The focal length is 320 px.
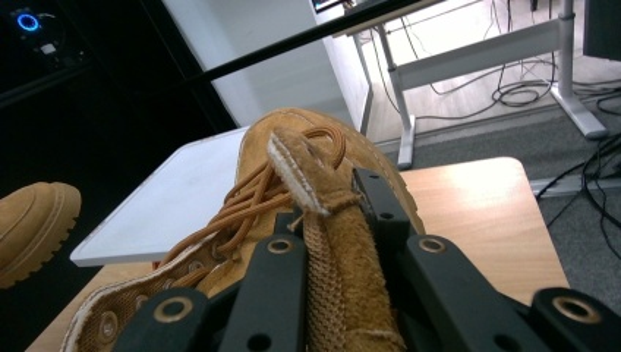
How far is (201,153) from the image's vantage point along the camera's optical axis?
49.0cm

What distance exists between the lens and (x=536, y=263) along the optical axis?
33.0 centimetres

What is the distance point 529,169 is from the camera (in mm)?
1262

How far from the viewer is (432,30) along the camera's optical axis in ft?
6.094

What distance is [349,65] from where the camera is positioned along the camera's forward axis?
201.1cm

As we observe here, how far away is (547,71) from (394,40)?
86.6 centimetres

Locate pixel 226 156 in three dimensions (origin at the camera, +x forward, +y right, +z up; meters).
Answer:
(0.438, -0.114, 0.028)

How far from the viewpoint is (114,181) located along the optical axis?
142.9 cm

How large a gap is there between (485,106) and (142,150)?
1.796 meters

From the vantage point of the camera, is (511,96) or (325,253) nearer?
(325,253)

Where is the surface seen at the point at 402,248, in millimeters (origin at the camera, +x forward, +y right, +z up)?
(77, 23, -18)

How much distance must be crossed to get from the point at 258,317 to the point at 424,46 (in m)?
2.076

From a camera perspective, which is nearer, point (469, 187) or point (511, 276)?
point (511, 276)

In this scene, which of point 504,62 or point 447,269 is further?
point 504,62

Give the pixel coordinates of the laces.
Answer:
(242, 201)

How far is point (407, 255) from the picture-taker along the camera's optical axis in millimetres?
73

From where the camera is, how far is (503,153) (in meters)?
1.394

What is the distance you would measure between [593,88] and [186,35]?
2001 mm
